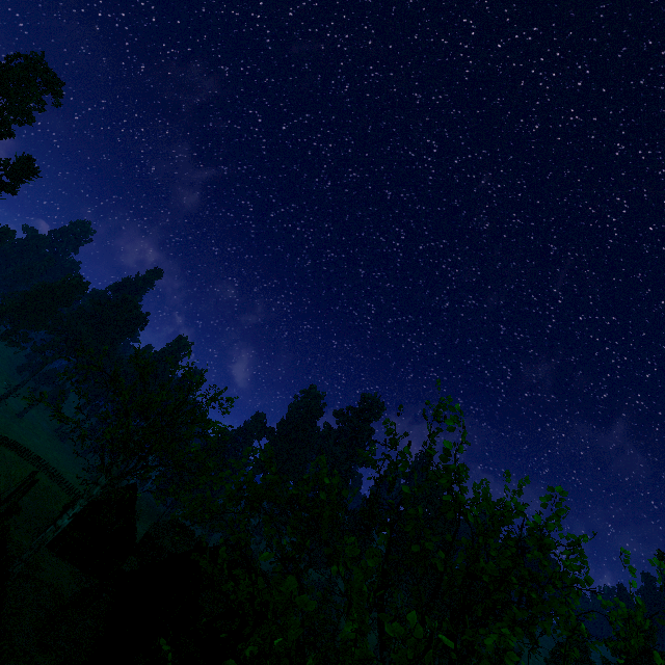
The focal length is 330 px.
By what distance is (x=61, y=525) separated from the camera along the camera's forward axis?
816 inches

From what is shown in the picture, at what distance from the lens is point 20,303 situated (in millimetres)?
70375

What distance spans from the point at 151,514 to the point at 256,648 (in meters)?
93.8

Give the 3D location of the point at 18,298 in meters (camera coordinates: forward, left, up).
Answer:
(78.75, 74.44, 8.00)

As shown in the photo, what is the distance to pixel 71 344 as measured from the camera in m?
77.8

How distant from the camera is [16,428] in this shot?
67.5m

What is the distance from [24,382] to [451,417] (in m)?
96.1

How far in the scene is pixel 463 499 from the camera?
5.82m

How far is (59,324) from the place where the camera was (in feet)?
251

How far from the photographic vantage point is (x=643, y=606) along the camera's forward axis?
4.84 m

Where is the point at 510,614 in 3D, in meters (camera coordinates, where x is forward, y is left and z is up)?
(5.70, -3.05, -4.84)

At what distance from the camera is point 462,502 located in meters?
5.71

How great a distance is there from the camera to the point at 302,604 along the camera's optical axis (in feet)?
10.5

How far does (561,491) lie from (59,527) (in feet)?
89.2

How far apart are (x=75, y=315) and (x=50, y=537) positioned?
7430 cm

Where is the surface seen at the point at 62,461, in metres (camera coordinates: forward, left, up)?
(70.81, 57.42, -27.55)

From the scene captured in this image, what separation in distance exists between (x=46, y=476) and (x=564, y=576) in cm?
6627
